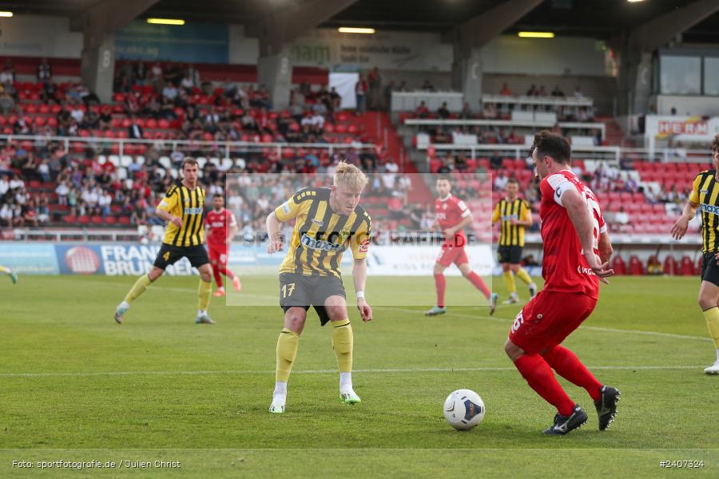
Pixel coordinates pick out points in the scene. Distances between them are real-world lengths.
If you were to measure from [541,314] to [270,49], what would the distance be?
37.7 meters

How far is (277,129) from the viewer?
41125 millimetres

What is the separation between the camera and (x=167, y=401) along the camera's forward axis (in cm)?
870

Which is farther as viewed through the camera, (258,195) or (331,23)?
(331,23)

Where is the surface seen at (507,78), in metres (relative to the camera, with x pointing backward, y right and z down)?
(-49.56, 6.68, -7.26)

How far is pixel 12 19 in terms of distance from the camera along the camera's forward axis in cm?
4250

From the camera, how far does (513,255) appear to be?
20.8 meters

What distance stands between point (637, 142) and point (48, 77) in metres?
23.9

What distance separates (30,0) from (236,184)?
1255 centimetres

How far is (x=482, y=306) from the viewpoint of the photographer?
68.2 feet

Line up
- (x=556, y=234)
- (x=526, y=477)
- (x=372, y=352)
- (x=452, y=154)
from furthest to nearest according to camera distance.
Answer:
(x=452, y=154) > (x=372, y=352) > (x=556, y=234) > (x=526, y=477)

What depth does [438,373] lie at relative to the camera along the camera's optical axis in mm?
10734

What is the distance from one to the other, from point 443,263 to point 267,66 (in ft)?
89.2

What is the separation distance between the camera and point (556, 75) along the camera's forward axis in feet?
165

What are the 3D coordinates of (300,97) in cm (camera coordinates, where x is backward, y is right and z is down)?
(-4462, -238, -576)

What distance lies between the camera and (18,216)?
105 ft

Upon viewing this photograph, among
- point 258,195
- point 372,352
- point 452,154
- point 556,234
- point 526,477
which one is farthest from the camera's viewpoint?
point 452,154

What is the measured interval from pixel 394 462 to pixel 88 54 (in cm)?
3730

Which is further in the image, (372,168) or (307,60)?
(307,60)

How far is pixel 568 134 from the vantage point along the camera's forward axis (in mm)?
44844

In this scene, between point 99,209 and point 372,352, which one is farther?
point 99,209

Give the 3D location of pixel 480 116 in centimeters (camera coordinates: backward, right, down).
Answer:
(-4453, 490, -500)

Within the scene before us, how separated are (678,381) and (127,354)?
19.1 feet
